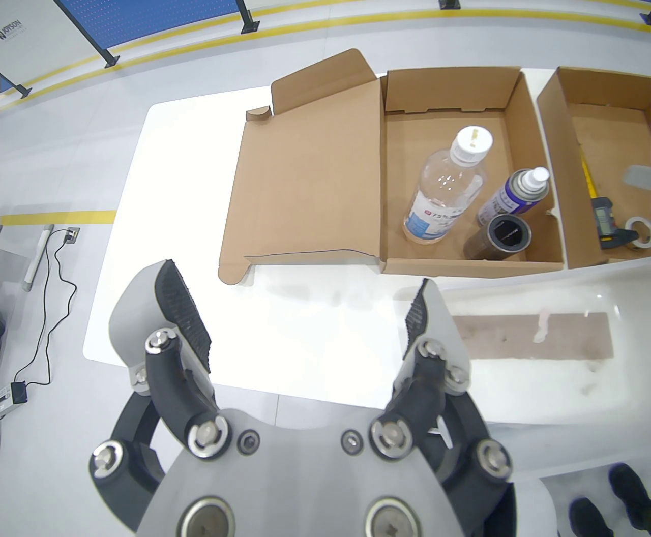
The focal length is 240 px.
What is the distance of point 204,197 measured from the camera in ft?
1.56

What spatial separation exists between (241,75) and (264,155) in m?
1.73

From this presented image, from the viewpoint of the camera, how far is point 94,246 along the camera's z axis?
1.51 m

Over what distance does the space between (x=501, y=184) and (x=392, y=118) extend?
21.5 centimetres

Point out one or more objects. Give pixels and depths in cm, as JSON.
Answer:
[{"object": "short black cylinder", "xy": [501, 237], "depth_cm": 29.9}, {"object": "white cap", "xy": [472, 145], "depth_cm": 20.2}, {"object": "purple spray can", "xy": [512, 197], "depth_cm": 27.9}]

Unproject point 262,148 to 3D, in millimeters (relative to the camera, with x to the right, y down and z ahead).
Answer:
(-89, -236, 461)

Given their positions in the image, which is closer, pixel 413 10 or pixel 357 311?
pixel 357 311

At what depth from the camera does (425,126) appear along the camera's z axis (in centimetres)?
41.5

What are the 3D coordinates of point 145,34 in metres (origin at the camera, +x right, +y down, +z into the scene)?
(-1.413, -2.059, 1.908)

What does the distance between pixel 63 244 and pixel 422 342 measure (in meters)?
2.29

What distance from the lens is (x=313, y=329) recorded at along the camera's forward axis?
0.38m

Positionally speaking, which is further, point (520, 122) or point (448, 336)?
point (520, 122)

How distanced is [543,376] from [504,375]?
51mm

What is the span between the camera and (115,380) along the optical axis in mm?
1226

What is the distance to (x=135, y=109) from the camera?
1.80 m

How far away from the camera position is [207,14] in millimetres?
1763

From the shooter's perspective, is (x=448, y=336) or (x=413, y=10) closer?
(x=448, y=336)

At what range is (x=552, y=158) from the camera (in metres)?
0.35
